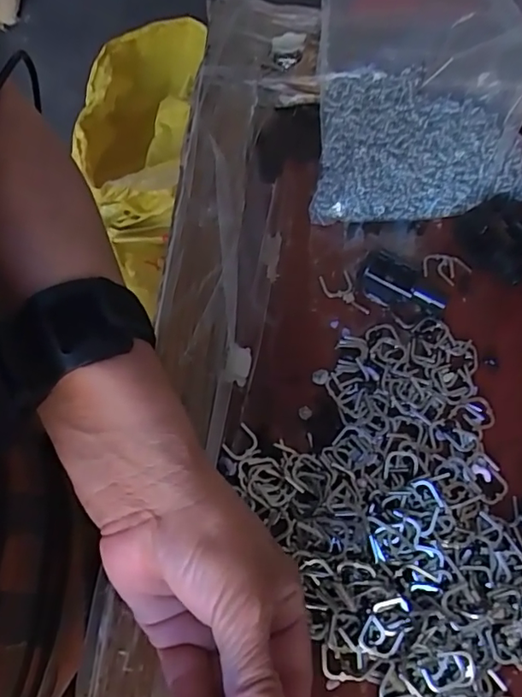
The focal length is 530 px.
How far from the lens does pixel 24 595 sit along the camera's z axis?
27.2 cm

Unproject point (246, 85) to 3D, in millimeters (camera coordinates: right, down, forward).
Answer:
(-11, -191, 392)

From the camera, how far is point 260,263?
339mm

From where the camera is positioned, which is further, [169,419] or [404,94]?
[404,94]

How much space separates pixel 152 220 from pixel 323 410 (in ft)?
2.940

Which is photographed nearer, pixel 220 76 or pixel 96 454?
pixel 96 454

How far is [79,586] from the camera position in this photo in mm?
320

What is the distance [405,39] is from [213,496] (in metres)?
0.343

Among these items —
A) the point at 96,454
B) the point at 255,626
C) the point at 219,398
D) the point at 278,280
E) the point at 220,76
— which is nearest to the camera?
the point at 255,626

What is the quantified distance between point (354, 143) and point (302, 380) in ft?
0.542

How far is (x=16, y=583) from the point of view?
26.8 cm

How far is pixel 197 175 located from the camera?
35.3 centimetres

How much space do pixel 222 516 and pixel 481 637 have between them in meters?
0.151

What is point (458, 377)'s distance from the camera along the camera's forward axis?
31.3 cm

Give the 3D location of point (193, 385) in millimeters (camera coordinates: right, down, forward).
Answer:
(-37, 20, 287)

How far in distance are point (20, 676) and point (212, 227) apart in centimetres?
26.8

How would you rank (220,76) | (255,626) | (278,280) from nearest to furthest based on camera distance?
(255,626) → (278,280) → (220,76)

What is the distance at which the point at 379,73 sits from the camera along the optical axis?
0.376m

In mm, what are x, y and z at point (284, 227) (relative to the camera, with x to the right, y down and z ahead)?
(15, -80, 356)

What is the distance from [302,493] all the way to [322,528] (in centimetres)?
2.2

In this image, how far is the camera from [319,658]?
0.251 meters

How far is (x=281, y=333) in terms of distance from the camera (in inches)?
12.82
